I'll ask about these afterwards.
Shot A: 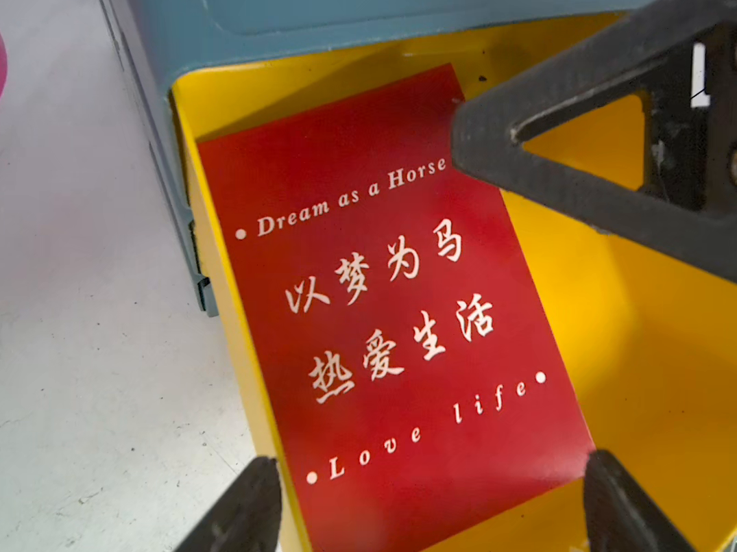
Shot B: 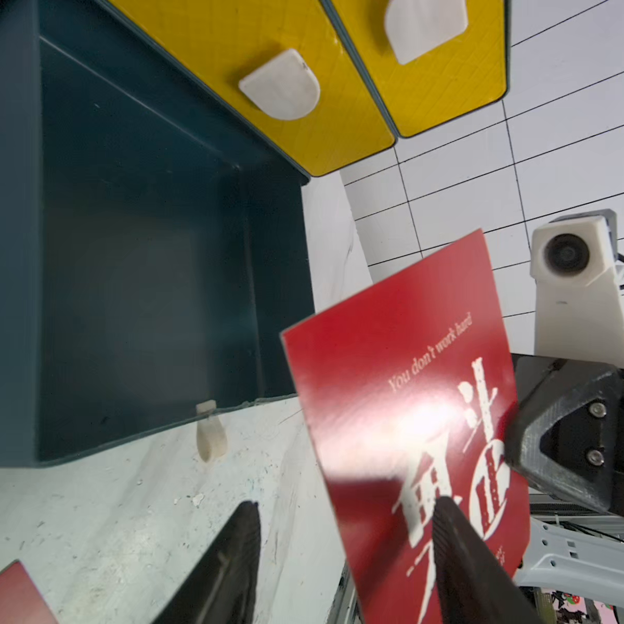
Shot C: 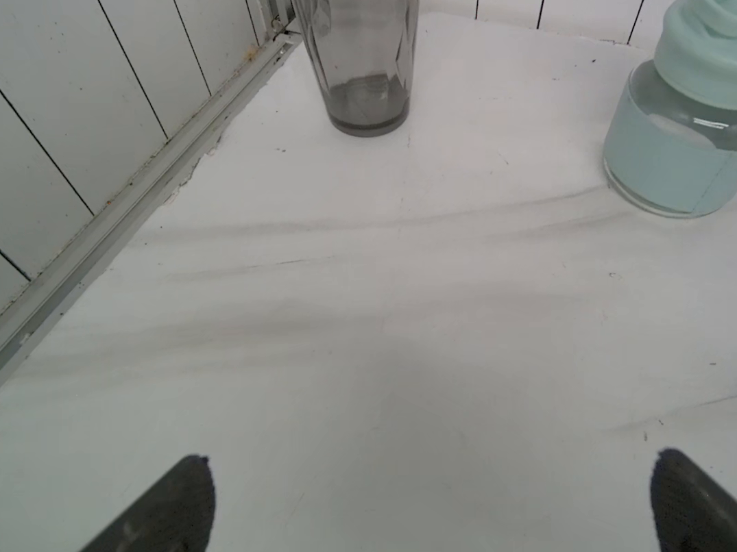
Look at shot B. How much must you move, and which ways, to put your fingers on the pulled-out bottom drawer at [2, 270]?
11.7 cm to the left, 4.5 cm up and 5.3 cm forward
